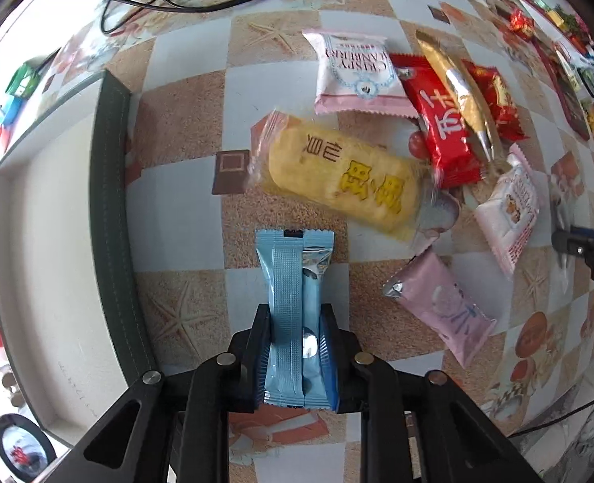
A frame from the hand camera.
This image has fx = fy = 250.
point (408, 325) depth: 12.8cm
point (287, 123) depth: 12.7cm
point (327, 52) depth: 10.8cm
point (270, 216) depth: 12.7cm
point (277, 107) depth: 12.7cm
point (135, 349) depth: 10.7cm
